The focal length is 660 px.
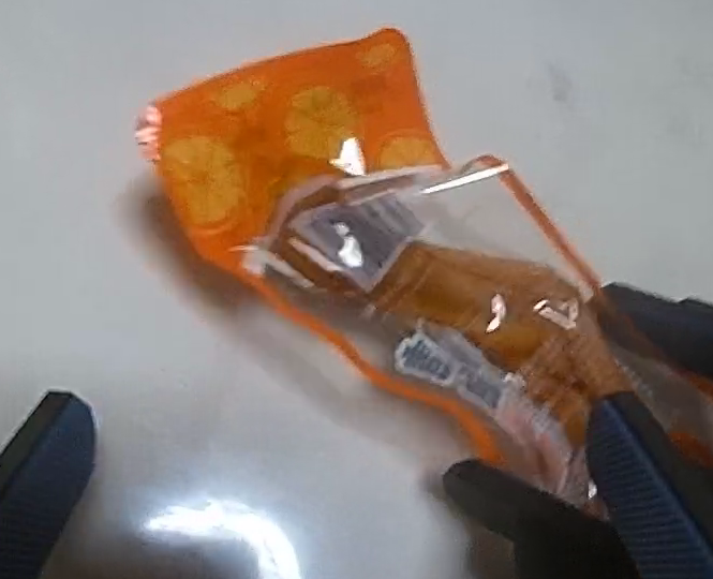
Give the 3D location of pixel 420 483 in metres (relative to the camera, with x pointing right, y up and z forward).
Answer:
(0.015, -0.046, 0.150)

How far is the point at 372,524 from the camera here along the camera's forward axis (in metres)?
0.143

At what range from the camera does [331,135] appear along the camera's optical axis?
16.1cm

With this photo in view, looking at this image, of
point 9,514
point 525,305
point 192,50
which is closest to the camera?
point 9,514

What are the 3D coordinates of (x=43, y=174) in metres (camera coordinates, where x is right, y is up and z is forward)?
(-0.082, 0.029, 0.157)

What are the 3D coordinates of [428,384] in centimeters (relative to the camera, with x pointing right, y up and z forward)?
(1.7, -2.2, 15.1)

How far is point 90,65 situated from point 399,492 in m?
0.145

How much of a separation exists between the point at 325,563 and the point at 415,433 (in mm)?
38

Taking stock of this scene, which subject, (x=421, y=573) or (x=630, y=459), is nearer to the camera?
(x=630, y=459)

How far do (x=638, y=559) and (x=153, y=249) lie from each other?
0.127m

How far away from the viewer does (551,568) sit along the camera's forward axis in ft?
0.376

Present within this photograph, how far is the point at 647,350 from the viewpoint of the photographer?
16.3 centimetres

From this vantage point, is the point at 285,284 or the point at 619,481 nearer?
the point at 619,481

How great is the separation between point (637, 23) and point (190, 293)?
0.238m

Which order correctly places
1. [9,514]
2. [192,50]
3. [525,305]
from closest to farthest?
[9,514], [525,305], [192,50]

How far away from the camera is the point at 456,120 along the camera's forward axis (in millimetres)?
203

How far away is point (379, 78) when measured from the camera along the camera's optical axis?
165mm

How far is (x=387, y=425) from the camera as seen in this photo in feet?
0.505

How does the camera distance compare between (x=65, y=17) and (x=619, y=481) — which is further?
(x=65, y=17)

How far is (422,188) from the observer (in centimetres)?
16.3

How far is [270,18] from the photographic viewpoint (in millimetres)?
203

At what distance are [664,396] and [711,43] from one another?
8.26 inches
